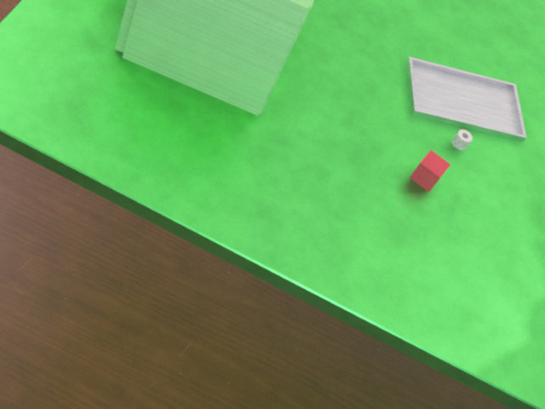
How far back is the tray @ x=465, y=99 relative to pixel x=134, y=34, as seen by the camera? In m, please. Around 0.22 m, I think.
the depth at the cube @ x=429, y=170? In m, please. 1.31 m, roughly.
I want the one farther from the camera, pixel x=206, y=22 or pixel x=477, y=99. Pixel x=477, y=99, it's more distant.
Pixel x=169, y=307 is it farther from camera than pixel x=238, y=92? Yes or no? yes
